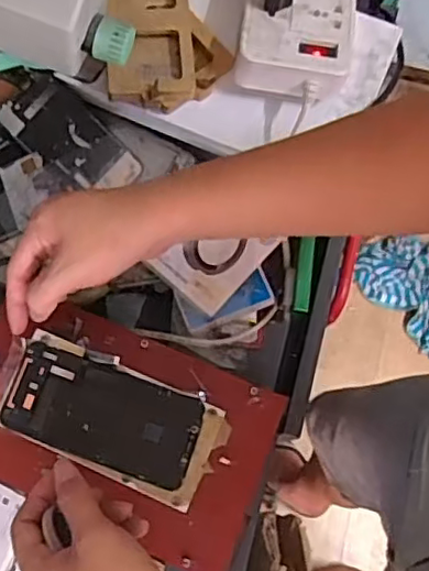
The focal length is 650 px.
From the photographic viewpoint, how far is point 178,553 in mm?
513

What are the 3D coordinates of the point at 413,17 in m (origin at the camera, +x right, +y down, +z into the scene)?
(0.529, -0.744, 1.952)

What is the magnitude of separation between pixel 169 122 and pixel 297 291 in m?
0.200

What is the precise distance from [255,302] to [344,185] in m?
0.200

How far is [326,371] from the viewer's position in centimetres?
145.6

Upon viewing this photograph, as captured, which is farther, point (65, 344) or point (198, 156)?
point (198, 156)

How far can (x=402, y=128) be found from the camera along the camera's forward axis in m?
0.427

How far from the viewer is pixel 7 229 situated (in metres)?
0.586

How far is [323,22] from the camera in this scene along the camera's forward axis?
0.618 meters

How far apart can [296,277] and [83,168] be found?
227 mm

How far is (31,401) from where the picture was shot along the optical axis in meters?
0.469

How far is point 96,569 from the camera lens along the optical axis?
14.77 inches

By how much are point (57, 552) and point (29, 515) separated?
0.142 ft

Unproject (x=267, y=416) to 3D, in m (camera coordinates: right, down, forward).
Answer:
(0.040, 0.111, 0.559)

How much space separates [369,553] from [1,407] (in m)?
1.098

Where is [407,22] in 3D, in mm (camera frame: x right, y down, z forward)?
(515, -729, 1949)

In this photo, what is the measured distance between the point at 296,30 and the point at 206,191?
0.818 feet

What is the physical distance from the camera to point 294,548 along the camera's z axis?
1.109 meters

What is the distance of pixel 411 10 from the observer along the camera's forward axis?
1934 millimetres
